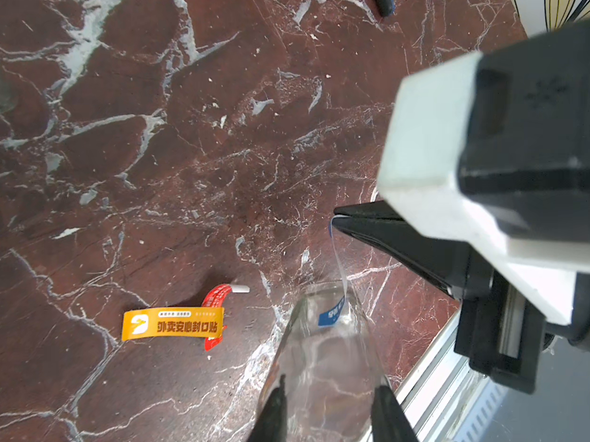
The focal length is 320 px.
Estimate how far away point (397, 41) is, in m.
0.389
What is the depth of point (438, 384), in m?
0.364
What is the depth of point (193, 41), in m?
0.282
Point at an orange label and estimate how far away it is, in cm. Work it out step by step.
Pixel: (156, 322)
Opposite edges: (122, 324), (222, 321)
Apparent span = √((222 − 122)² + (324 − 321)²) = 100 px
True span ≈ 7.2 cm
Distance = focal length × true span ÷ apparent span = 320 × 7.2 ÷ 100 = 23.0 cm
